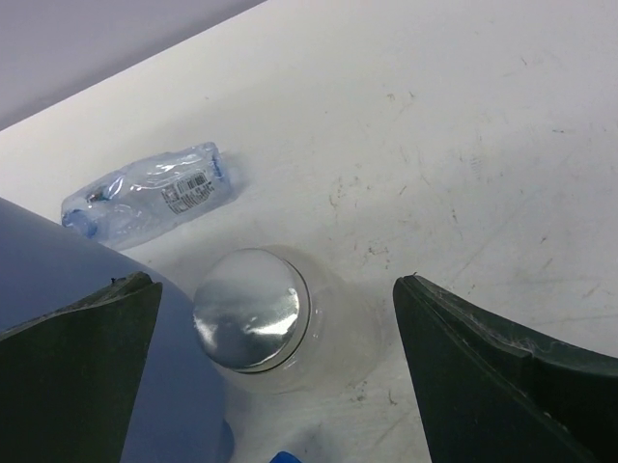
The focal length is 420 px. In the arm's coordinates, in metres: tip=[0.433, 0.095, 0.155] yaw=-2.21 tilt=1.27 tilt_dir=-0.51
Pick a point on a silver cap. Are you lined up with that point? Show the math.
Silver cap: at (250, 310)
Where the gripper would land if lowered vertically: (303, 297)
Error right in the picture ≈ -0.023 m
Error up in the picture ≈ -0.005 m
Picture right, in the arm's axes = (cos(yaw), sin(yaw)) = (cos(-2.21), sin(-2.21)) = (-0.597, -0.803)
Picture up, in the arm's axes = (-sin(yaw), cos(yaw)) = (0.803, -0.597)
Move = error right × picture right + error up × picture up = -0.023 × (-0.597, -0.803) + (-0.005) × (0.803, -0.597) = (0.010, 0.021) m
Goal = tip + move = (0.433, 0.095) + (0.010, 0.021) = (0.443, 0.116) m
Length of the move = √(0.010² + 0.021²) = 0.023 m
Lined up (within 0.02 m)? 0.023 ≥ 0.02, so no
